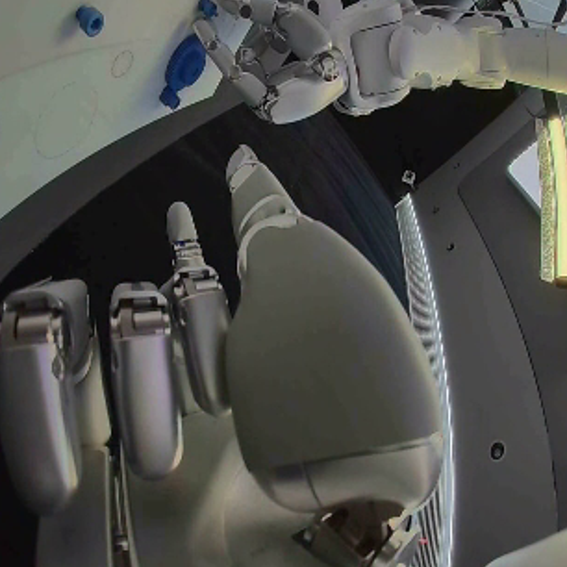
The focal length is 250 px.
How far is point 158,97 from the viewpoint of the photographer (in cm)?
24.5

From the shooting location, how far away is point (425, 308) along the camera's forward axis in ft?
6.99

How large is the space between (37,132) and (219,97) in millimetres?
411

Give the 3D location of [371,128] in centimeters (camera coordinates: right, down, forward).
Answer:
(101.3, -134.5, 251.6)

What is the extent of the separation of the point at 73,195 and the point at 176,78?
169 millimetres

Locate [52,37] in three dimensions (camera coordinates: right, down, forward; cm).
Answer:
(-13.3, -11.6, 7.7)

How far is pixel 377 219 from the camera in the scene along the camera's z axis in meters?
2.27

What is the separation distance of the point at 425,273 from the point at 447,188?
90.3 centimetres

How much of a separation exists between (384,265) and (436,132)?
1581mm

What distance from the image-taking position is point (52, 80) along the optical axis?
3.88 inches

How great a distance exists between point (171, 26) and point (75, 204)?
21.0cm

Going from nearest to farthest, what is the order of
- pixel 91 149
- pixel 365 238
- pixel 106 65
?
pixel 106 65, pixel 91 149, pixel 365 238

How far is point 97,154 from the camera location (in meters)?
0.22

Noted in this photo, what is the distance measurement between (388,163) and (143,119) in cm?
303.8

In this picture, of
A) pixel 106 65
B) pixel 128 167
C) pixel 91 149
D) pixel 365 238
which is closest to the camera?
pixel 106 65

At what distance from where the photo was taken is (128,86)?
18.2cm

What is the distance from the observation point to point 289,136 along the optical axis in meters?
1.45

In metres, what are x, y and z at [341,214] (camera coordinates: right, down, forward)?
(0.397, -0.368, 1.655)

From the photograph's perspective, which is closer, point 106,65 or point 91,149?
point 106,65

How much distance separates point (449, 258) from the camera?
7.042ft

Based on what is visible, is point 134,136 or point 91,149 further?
point 134,136

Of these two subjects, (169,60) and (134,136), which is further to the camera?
(134,136)

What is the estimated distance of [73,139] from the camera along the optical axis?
0.16 metres
